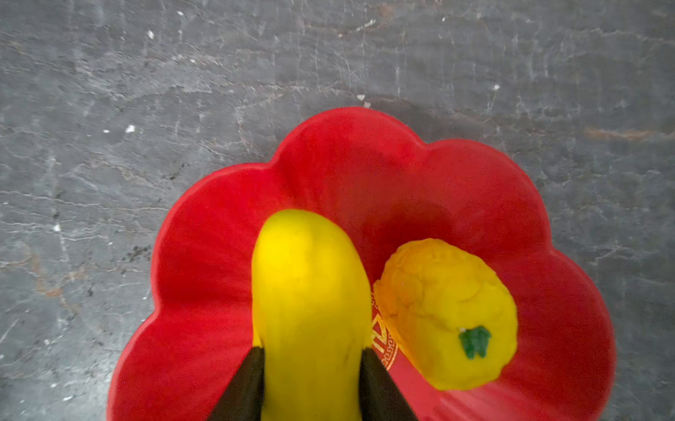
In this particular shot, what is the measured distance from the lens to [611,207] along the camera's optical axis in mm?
225

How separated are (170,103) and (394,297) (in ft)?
0.638

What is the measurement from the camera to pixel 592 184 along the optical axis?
0.738 ft

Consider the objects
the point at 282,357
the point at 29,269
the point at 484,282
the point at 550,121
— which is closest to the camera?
the point at 282,357

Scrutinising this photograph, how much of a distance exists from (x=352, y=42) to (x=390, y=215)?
0.131 m

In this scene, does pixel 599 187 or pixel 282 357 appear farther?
pixel 599 187

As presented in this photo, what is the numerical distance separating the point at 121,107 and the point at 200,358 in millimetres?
169

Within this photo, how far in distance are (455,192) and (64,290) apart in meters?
0.257

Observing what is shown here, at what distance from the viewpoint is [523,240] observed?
16.5 cm

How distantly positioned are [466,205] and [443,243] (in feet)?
0.105

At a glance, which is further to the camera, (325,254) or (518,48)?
(518,48)

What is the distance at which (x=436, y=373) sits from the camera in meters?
0.127

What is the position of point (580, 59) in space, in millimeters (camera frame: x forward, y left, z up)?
(236, -203, 119)

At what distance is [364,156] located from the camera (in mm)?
160

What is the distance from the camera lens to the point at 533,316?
169 millimetres

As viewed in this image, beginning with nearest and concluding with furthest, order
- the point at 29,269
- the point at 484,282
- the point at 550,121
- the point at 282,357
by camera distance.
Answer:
the point at 282,357 < the point at 484,282 < the point at 29,269 < the point at 550,121

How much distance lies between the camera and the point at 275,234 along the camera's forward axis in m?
0.093

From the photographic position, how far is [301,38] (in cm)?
20.0

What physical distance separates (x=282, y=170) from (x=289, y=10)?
0.137m

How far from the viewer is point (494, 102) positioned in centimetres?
22.0

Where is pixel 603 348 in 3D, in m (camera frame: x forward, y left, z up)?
(0.155, -0.143, -0.070)

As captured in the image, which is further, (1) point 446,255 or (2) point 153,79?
(2) point 153,79

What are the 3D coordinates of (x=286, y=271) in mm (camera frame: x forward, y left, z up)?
(86, 17, -19)
